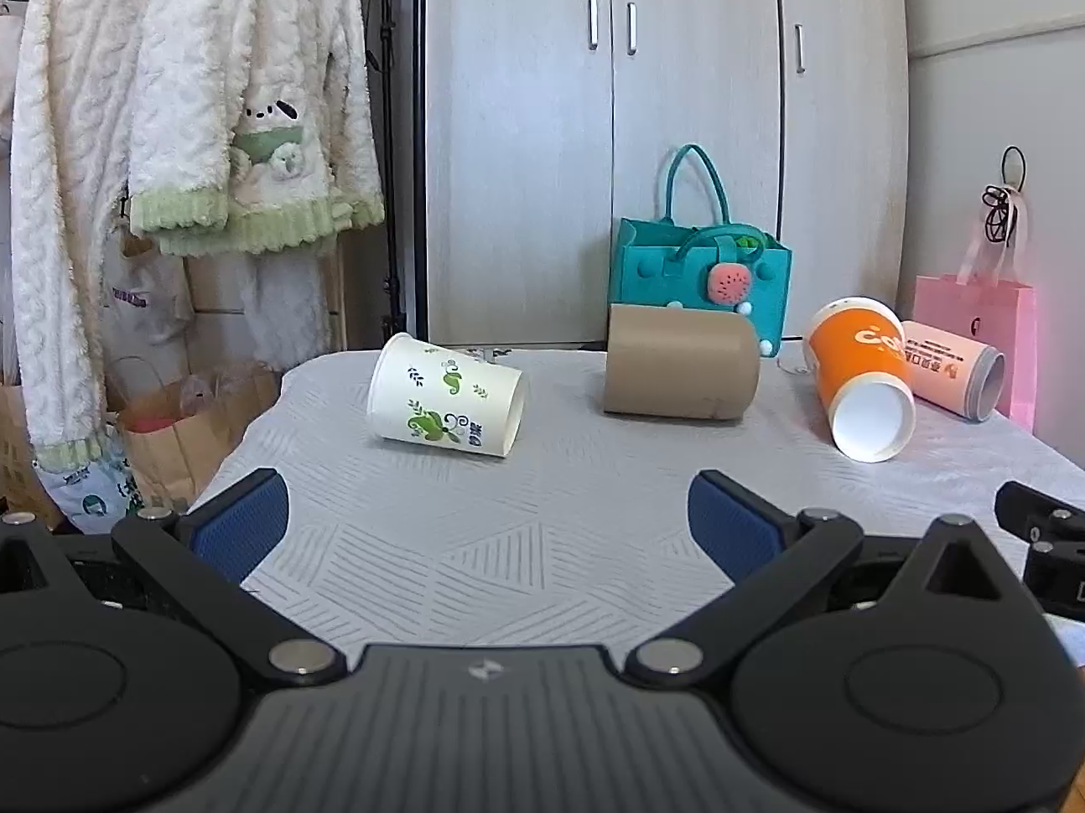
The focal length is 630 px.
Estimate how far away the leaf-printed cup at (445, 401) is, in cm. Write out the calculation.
Physical size ≈ 5.7 cm
Opposite edges: (432, 447), (460, 351)
Size in pixels = √((460 - 432)² + (447 - 351)²) = 100 px
Distance from the camera = focal length × physical size / size in pixels = 630 × 5.7 / 100 = 35.9 cm
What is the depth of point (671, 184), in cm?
104.7
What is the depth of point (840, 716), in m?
0.046
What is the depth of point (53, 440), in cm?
70.6
